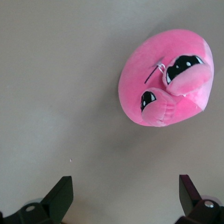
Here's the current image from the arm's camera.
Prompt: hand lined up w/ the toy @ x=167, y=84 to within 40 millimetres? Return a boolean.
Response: false

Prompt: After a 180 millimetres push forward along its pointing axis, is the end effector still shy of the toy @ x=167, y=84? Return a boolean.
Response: false

